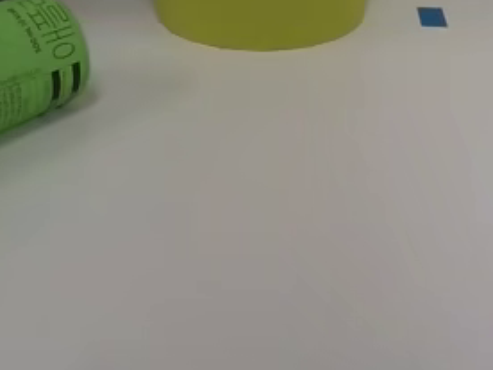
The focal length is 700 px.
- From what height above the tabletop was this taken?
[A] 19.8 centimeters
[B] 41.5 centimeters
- [A]
